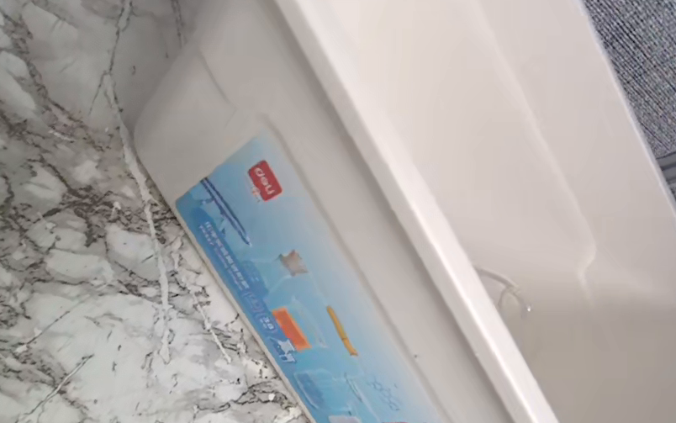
- Along the viewing direction, how far away is the surface at (x=466, y=346)? A rough figure will do.
- approx. 213 millimetres
- Which is farther from the spot the photo was taken from, the surface at (x=476, y=382) or the surface at (x=247, y=391)?
- the surface at (x=247, y=391)
- Identify whichever of the surface at (x=47, y=26) and the surface at (x=509, y=305) lies farther from the camera.
- the surface at (x=509, y=305)
- For this image, determine the depth of the surface at (x=13, y=25). A rough figure will do.
- approx. 296 millimetres
- Now find how far the surface at (x=13, y=25) is from the surface at (x=509, y=305). A rough figure will do.
- approx. 373 millimetres
- How far from the camera would you say the surface at (x=89, y=130) is? A rough figure will do.
- approx. 306 millimetres
- From the surface at (x=47, y=26), how far is the surface at (x=247, y=391)? A rough figure will do.
- approx. 220 millimetres
